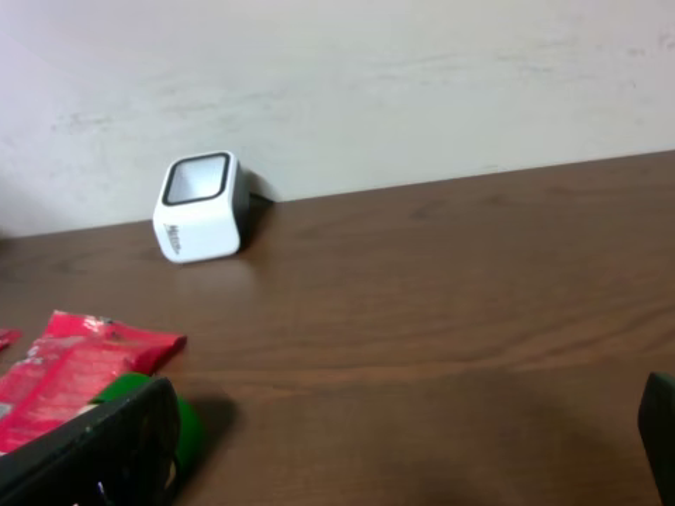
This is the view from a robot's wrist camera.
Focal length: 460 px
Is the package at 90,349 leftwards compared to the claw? yep
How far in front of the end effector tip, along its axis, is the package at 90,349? 20.5 centimeters
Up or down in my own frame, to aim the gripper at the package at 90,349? down
